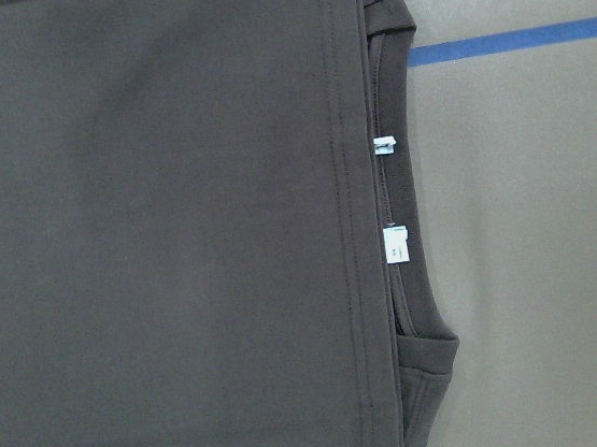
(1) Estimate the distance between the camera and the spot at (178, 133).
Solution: ~28.8 centimetres
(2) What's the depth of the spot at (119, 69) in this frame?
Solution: ~29.2 centimetres
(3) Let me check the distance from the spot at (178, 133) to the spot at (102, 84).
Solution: ~5.6 centimetres
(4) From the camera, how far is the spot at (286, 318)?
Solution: ~28.2 centimetres
